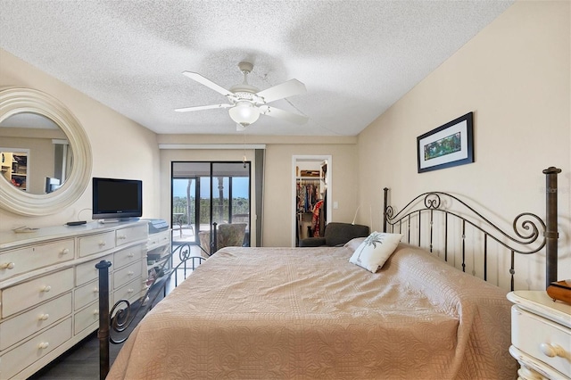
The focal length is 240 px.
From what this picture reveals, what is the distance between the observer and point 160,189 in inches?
167

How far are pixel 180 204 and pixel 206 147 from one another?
1.20m

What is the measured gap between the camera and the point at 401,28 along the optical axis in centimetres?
150

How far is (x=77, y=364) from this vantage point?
189cm

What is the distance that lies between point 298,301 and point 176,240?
3718mm

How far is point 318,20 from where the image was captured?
1435 mm

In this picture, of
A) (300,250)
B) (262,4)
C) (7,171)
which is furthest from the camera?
(300,250)

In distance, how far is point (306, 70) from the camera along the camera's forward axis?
2.03 m

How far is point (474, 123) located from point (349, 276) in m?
1.41

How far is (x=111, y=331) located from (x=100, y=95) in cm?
244

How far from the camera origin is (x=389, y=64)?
191 cm

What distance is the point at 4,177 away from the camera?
179cm

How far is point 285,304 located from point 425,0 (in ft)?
6.14

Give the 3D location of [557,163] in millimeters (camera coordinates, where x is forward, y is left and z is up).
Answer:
(1133, -1307, 127)

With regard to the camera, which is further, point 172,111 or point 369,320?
point 172,111

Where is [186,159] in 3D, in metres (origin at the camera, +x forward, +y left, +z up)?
(4.32, 1.81, 0.56)

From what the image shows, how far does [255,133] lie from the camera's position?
4082mm

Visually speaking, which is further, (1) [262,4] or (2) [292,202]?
(2) [292,202]

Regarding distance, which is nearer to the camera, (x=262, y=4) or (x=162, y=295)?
(x=262, y=4)

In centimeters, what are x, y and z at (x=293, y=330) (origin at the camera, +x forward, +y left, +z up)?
(115, -4, -69)

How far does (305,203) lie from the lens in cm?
540

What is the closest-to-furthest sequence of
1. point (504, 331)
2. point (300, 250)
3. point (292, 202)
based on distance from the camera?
point (504, 331) < point (300, 250) < point (292, 202)

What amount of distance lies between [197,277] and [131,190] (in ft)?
6.30
